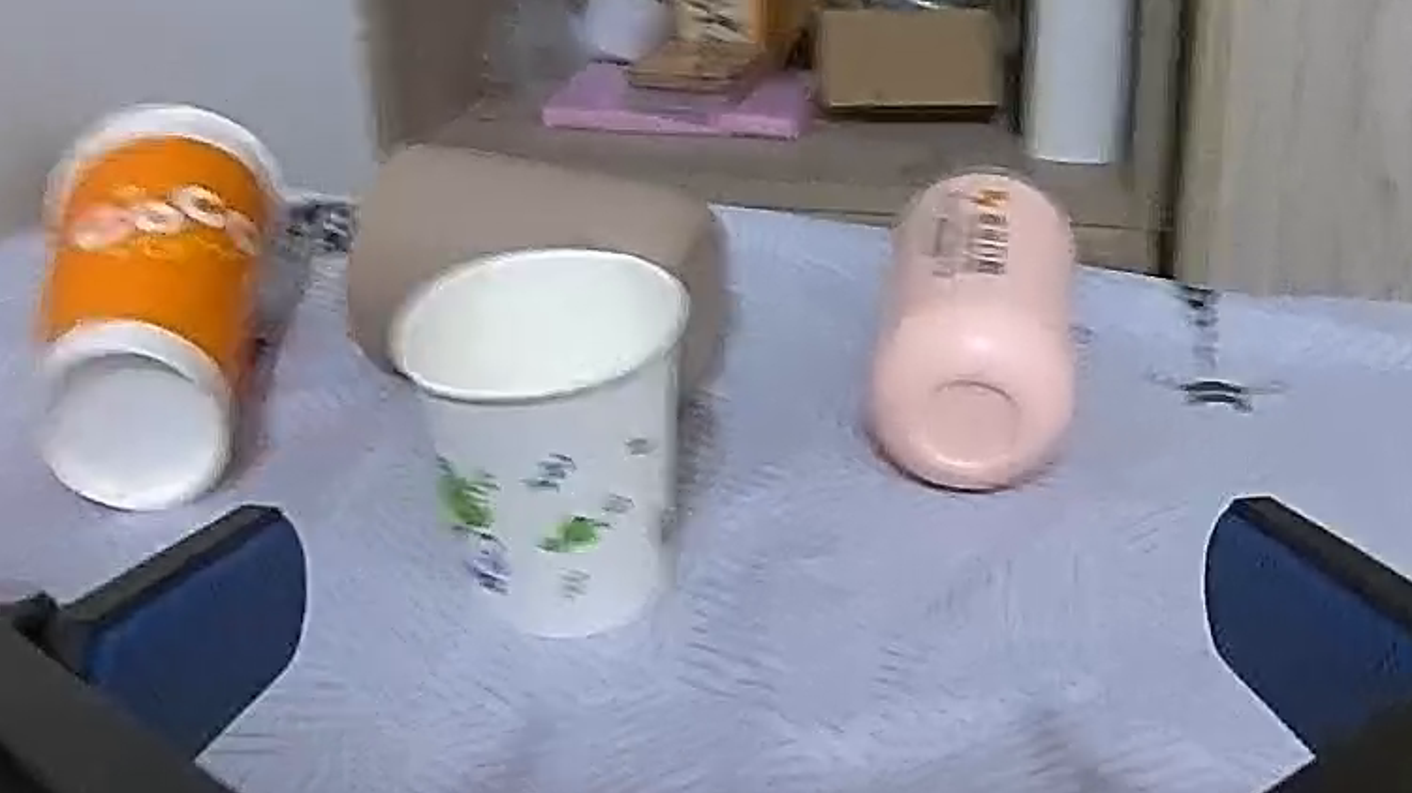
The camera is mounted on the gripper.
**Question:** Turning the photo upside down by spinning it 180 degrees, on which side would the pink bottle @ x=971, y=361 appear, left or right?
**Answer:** left

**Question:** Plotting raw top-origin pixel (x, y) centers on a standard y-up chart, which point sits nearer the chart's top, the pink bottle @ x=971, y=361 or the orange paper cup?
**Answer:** the pink bottle

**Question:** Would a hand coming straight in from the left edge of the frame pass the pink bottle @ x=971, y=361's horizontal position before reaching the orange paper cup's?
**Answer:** no

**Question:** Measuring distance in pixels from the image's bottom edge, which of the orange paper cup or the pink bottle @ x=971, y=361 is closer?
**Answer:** the pink bottle

